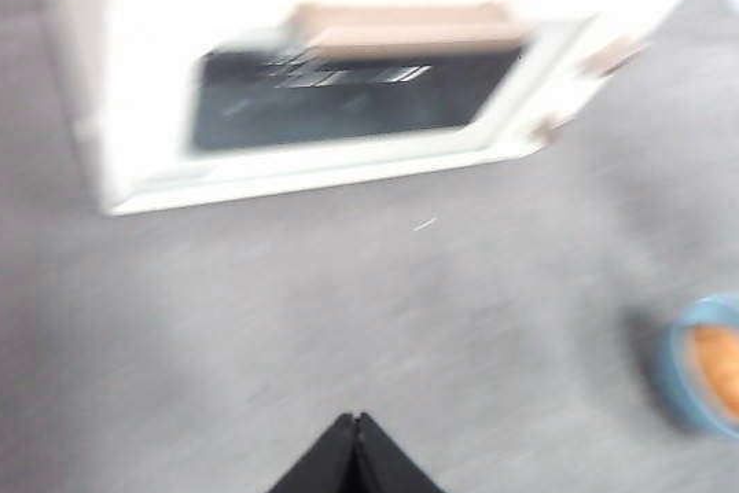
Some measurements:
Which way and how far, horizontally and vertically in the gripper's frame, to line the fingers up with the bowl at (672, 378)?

right: 25.0 cm, down: 15.4 cm

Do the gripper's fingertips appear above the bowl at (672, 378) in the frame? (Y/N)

N

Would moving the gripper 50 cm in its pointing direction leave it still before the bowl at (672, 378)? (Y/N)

N

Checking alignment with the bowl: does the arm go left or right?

right

